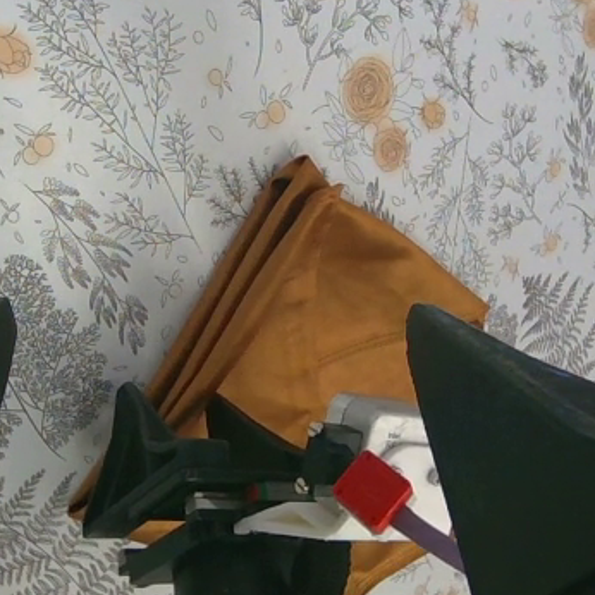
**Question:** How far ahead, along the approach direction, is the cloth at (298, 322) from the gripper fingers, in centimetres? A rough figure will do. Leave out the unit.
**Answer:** 14

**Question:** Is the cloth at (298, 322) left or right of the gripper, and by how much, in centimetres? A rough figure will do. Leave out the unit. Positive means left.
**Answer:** -5

